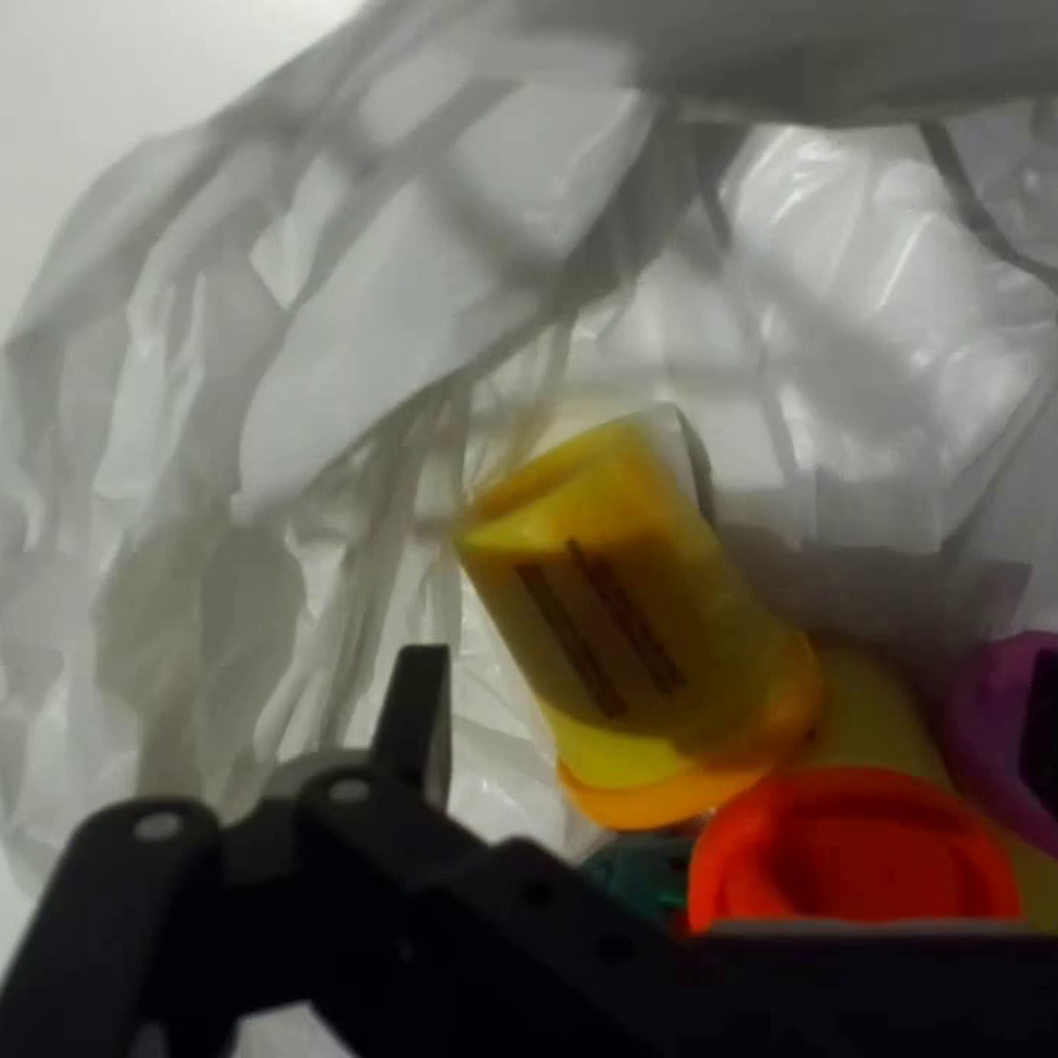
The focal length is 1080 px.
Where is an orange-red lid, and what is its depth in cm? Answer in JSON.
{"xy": [845, 842], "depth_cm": 17.0}
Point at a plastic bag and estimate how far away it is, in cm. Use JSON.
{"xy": [1041, 318], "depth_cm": 17.7}
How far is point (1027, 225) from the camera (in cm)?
17.0
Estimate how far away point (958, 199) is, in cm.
17.0
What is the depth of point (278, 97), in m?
0.13
